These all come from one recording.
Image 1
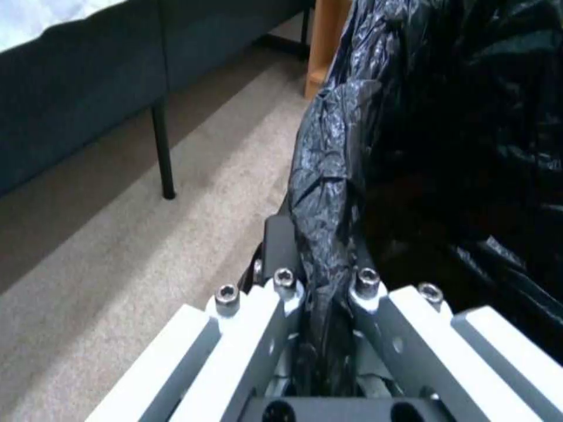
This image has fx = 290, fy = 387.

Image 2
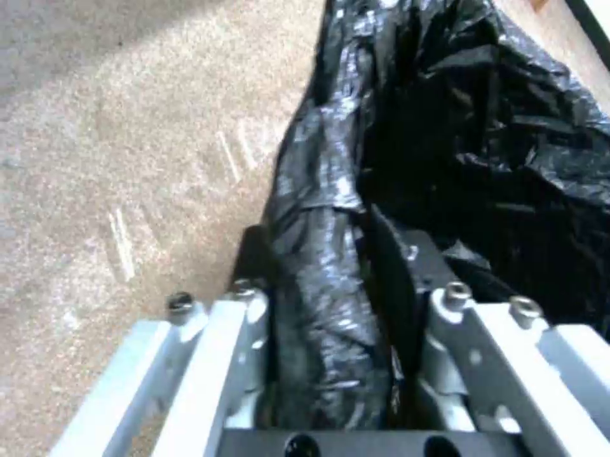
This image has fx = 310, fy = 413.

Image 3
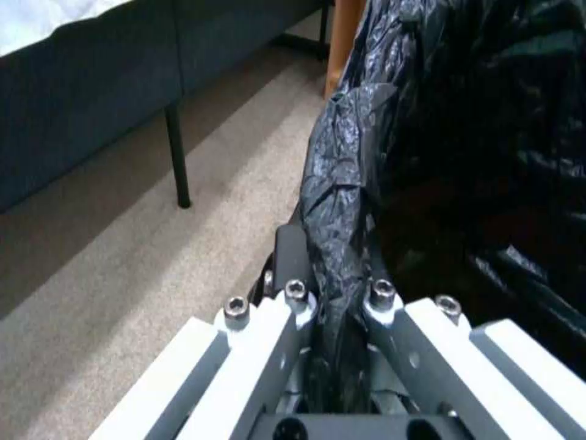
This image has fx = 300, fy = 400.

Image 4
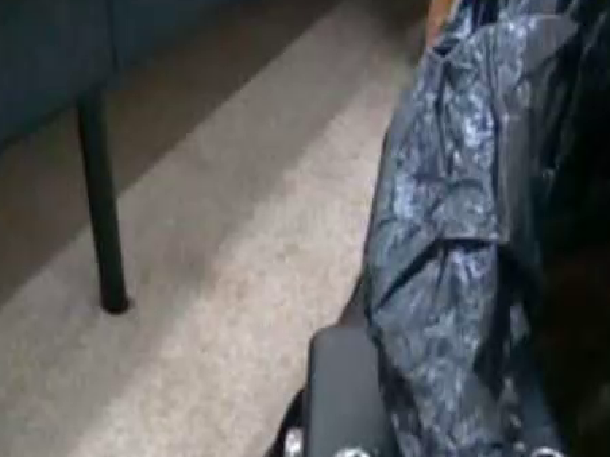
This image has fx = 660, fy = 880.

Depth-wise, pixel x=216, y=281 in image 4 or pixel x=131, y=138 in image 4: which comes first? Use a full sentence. The nearer to the camera, of pixel x=216, y=281 in image 4 and pixel x=131, y=138 in image 4, is pixel x=216, y=281 in image 4.
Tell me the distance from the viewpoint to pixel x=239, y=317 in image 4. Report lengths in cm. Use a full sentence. Relative to the camera, pixel x=239, y=317 in image 4 sits at a depth of 68.1 centimetres.
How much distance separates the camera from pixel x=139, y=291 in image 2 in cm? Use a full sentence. From the look of it, pixel x=139, y=291 in image 2 is 31.4 centimetres from the camera.
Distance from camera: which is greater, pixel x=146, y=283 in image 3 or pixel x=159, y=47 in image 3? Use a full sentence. Of pixel x=146, y=283 in image 3 and pixel x=159, y=47 in image 3, the more remote from the camera is pixel x=146, y=283 in image 3.
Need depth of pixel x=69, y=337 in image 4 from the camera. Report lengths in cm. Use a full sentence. The camera depth at pixel x=69, y=337 in image 4 is 65.1 centimetres.
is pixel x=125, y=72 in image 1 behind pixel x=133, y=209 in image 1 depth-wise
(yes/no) No.
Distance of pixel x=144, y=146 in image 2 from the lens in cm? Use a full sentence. Looking through the camera, pixel x=144, y=146 in image 2 is about 35.7 centimetres away.
